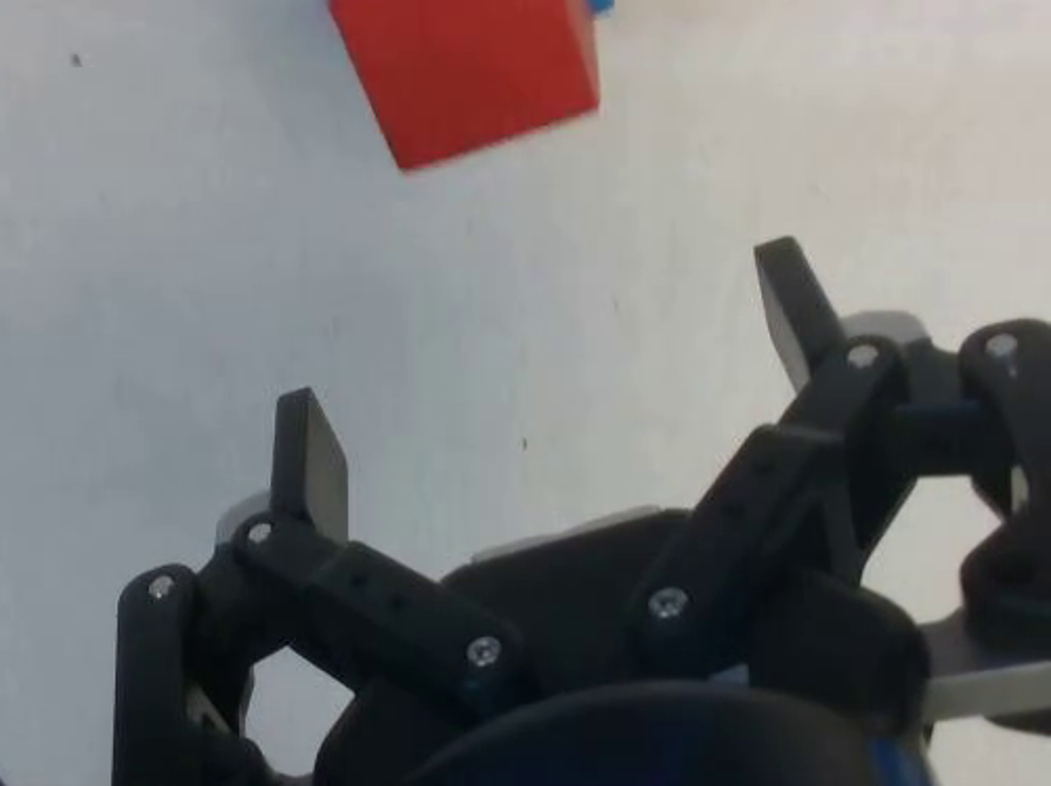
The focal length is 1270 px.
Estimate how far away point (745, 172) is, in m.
0.398
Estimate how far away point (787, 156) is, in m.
0.394
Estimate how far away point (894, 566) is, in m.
0.511
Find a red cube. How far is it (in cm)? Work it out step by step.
Position in the image: (464, 76)
Edges: (361, 85), (598, 85)
Span in pixels = 598 - 361 = 237 px
True span ≈ 5.1 cm
Depth = focal length × true span / span in pixels = 1270 × 5.1 / 237 = 27.3 cm
